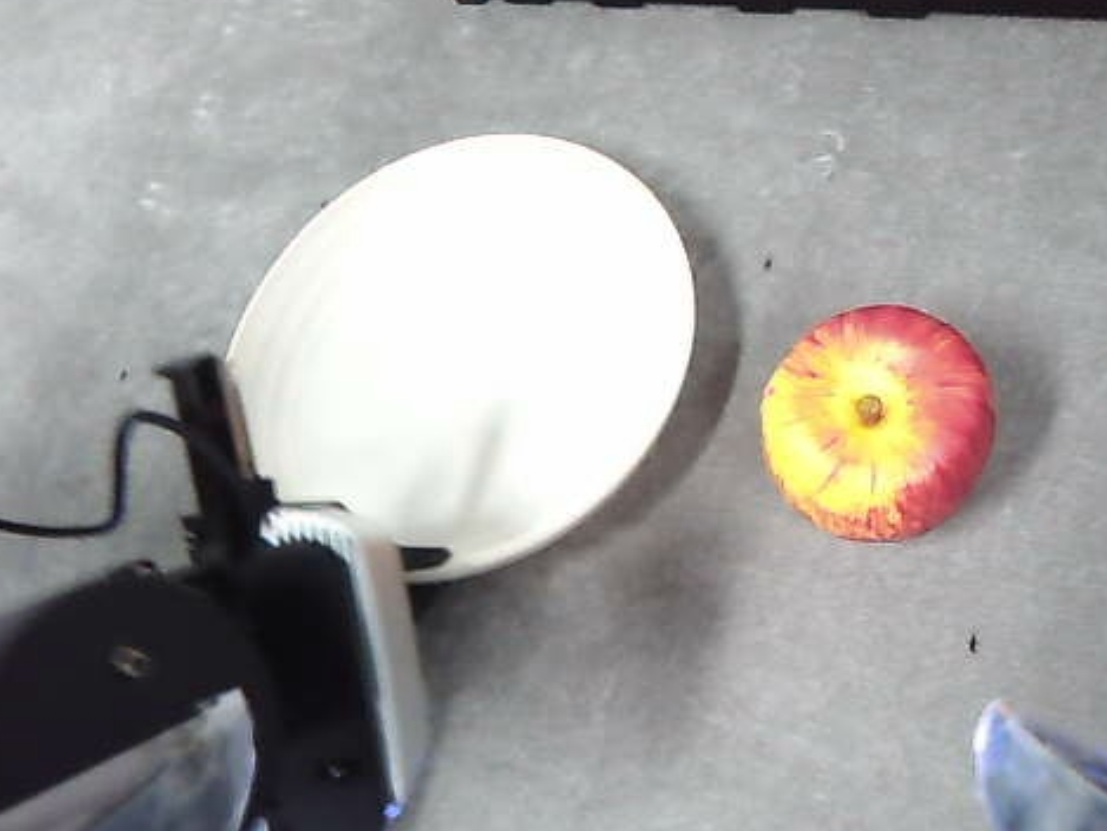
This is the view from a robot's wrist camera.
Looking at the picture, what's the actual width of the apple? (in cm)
6.6 cm
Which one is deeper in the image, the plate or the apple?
the plate
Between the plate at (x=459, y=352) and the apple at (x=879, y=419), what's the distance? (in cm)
19.7 cm
